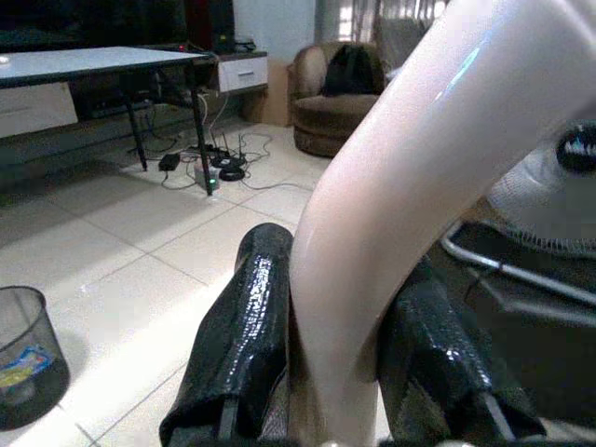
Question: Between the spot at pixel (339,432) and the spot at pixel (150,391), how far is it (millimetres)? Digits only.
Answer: 957

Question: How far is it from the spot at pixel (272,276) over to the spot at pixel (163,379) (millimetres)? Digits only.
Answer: 978

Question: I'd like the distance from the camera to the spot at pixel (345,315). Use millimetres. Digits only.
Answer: 65

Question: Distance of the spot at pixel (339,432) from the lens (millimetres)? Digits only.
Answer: 77

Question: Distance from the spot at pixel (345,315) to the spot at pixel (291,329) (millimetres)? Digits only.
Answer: 11

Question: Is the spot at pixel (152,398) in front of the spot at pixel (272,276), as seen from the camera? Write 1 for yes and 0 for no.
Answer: 0

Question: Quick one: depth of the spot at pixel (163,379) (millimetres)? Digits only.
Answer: 915

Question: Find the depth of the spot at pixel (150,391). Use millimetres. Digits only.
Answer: 888

